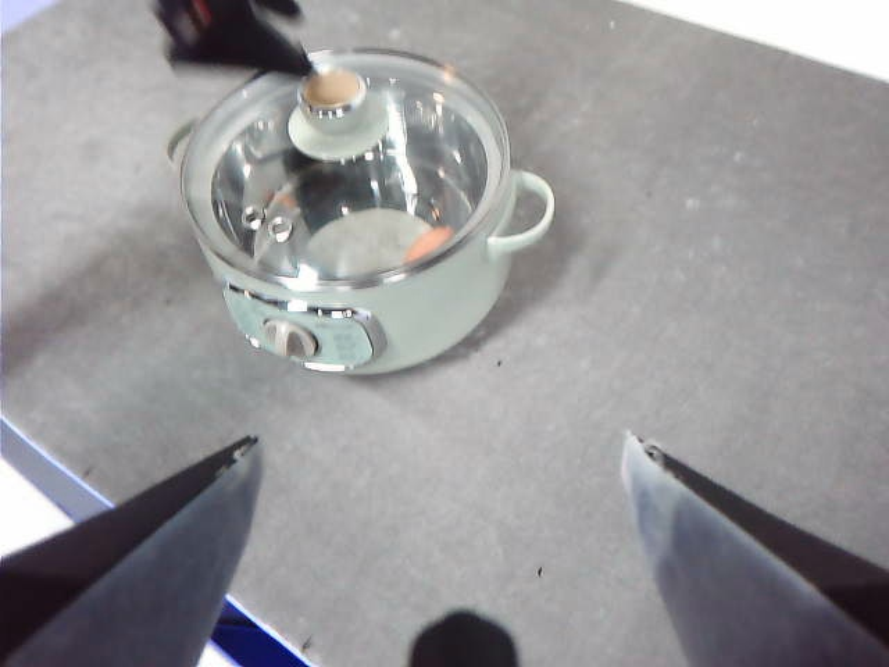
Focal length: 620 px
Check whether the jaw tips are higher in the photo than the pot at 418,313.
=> no
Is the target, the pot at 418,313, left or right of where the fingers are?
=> left
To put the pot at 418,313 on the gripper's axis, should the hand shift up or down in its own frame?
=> down
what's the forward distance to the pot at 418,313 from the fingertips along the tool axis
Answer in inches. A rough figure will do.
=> 12 in
